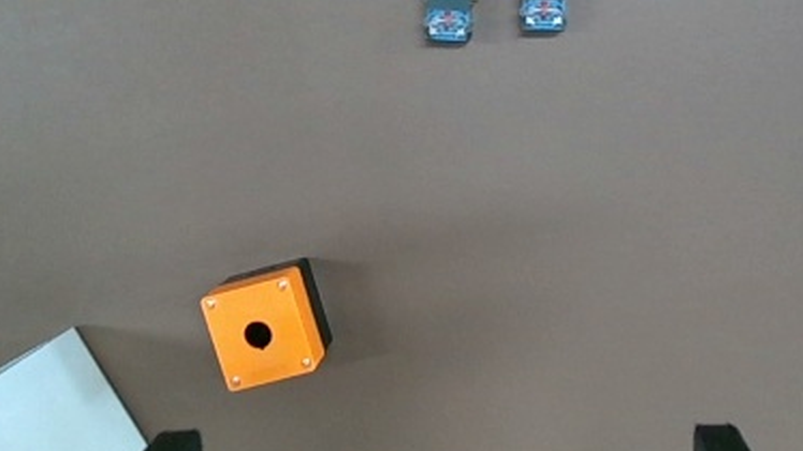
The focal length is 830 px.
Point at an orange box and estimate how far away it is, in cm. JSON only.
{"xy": [265, 316], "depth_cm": 63.9}
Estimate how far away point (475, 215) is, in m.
0.692
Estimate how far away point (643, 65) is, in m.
0.675
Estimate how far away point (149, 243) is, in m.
0.698
